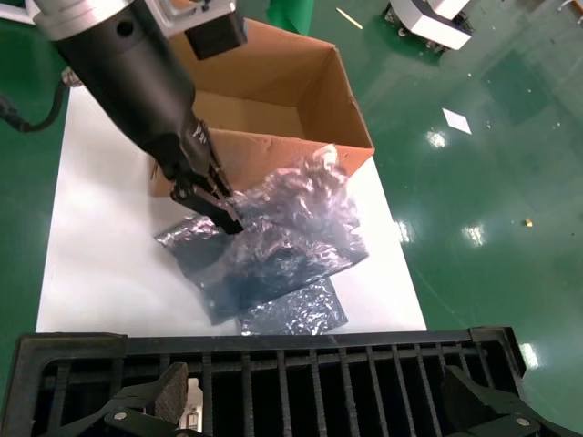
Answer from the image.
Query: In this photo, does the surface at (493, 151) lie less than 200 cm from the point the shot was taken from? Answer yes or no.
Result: No.
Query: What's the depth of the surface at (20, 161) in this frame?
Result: 111.9 cm.
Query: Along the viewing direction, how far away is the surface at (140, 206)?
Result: 52.1 cm.
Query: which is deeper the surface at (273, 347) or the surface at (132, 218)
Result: The surface at (132, 218).
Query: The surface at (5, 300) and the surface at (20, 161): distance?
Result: 45.5 cm.
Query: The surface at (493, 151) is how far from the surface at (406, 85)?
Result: 86.7 cm.
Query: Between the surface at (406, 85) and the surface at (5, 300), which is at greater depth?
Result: The surface at (406, 85).
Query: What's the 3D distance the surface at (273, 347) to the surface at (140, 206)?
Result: 29.5 cm.
